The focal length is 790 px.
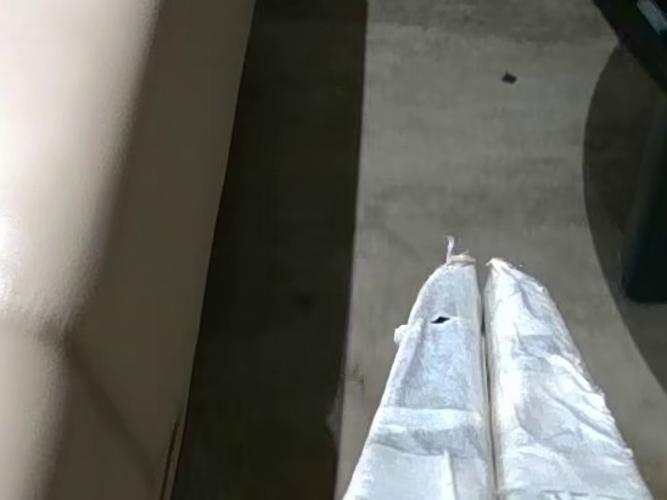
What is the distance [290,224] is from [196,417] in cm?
25.3

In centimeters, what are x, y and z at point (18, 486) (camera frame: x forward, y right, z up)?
(30.2, -11.9, -9.0)

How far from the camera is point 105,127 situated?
0.41 metres

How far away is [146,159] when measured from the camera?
450 millimetres

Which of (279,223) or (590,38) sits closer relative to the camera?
(279,223)

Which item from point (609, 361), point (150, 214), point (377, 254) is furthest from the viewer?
point (377, 254)

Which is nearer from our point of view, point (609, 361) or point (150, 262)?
point (150, 262)

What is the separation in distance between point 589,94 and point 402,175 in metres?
0.28

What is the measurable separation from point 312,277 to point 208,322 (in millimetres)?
121

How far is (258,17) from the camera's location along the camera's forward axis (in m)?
1.12

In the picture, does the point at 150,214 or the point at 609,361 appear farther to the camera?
the point at 609,361

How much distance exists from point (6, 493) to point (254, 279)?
571mm

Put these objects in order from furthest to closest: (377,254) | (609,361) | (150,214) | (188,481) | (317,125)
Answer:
(317,125)
(377,254)
(609,361)
(188,481)
(150,214)

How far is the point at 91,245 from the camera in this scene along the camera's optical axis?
38.3cm

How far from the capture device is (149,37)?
1.506ft

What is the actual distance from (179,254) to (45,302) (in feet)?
0.63

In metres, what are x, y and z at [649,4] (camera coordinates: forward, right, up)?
(0.451, 0.181, 0.140)

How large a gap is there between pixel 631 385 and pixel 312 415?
1.054 feet

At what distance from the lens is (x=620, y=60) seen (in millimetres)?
1054

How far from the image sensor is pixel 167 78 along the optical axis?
0.49 m

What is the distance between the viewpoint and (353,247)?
0.89m

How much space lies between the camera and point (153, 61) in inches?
18.03

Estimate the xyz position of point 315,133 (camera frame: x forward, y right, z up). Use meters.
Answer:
(0.990, -0.020, 0.141)
